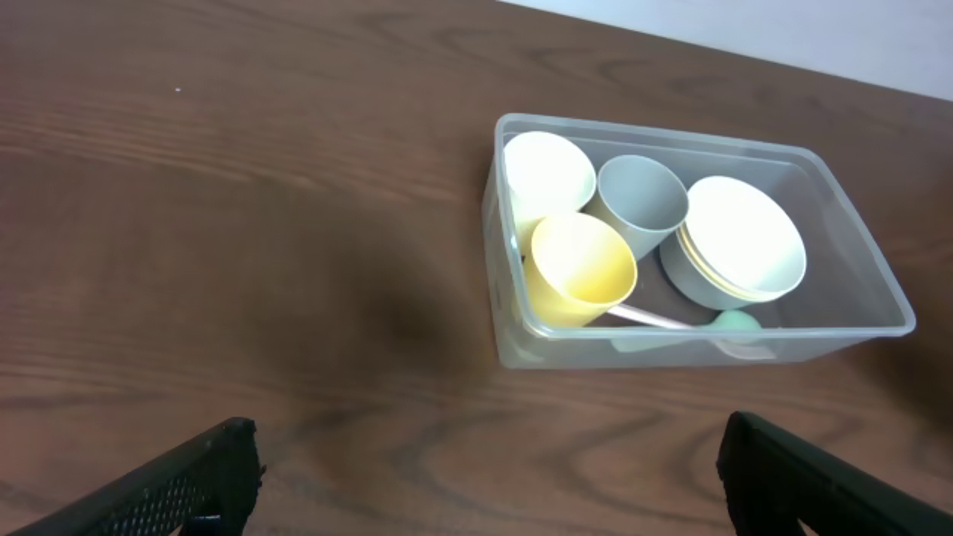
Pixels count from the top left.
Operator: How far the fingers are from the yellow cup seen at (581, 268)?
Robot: 28.6 cm
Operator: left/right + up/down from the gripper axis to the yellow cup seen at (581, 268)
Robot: right: 7.7 cm, down: 9.0 cm
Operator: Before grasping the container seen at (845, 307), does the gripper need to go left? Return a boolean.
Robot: false
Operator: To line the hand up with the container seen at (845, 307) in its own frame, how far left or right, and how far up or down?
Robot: right: 30.4 cm, down: 13.2 cm
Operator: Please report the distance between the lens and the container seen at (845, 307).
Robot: 39.9 cm
